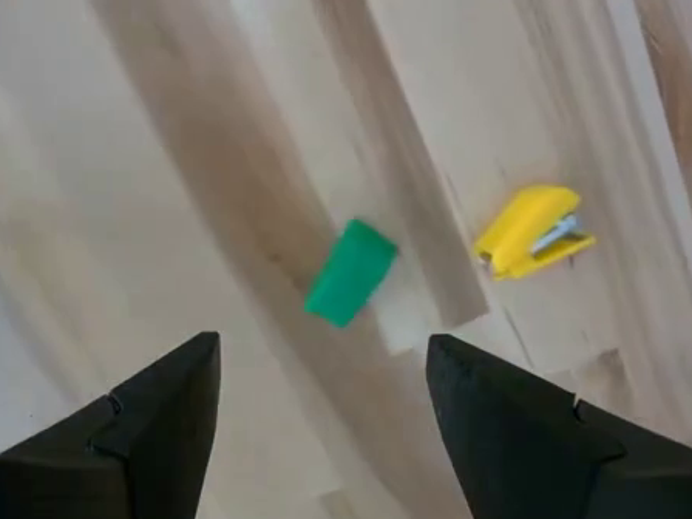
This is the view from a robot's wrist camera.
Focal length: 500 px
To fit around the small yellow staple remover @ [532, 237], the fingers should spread 37 millimetres.
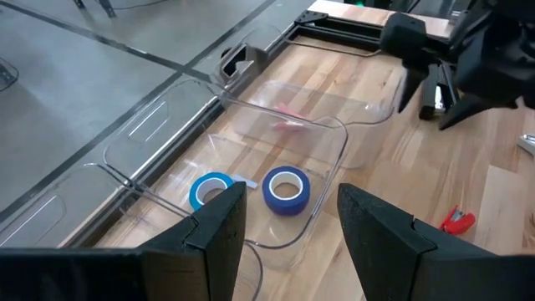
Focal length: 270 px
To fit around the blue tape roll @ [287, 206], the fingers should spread 60 millimetres.
